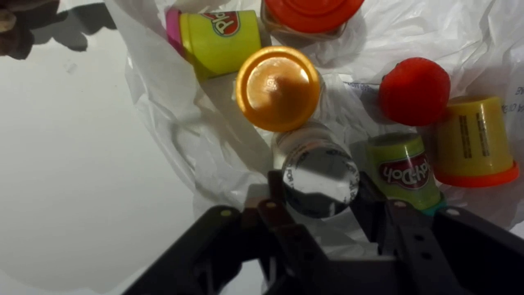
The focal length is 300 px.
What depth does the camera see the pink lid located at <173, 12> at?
around 186 millimeters

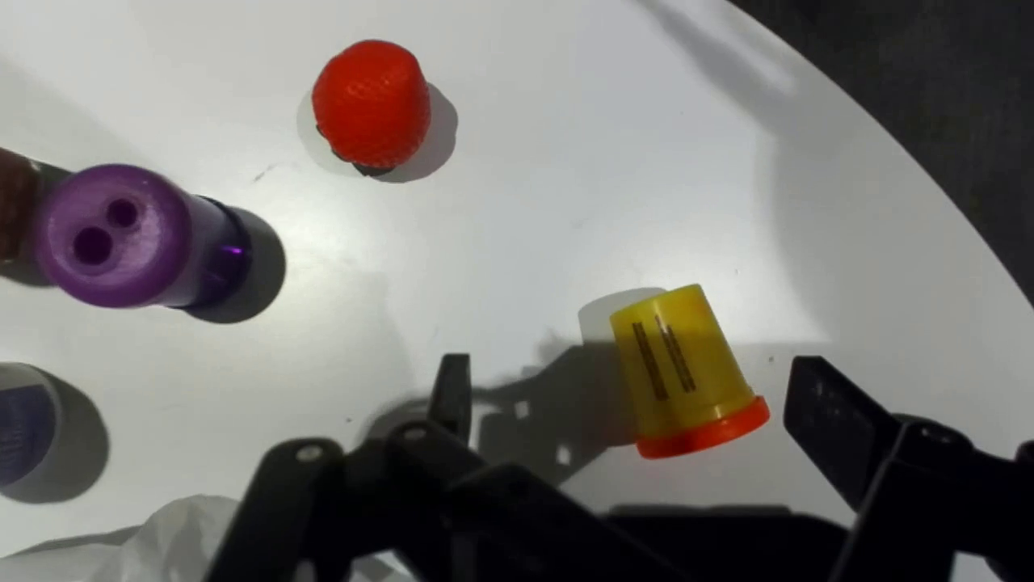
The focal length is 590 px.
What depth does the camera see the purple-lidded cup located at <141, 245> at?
around 181 millimeters

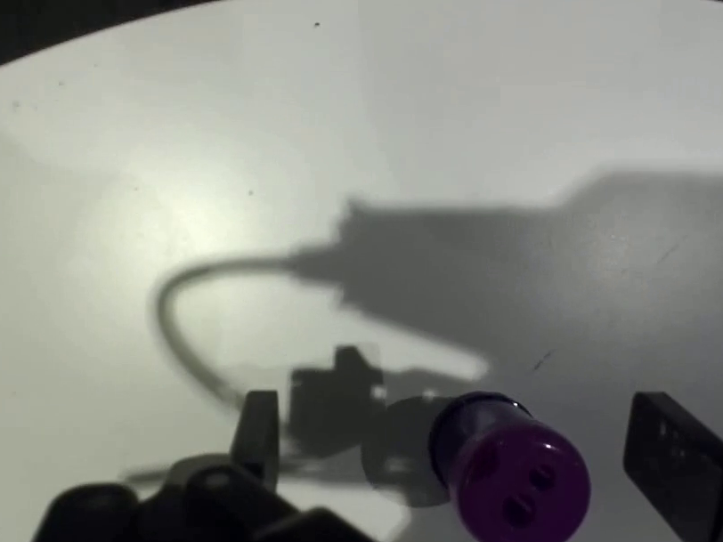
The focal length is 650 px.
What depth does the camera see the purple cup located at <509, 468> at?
around 212 millimeters

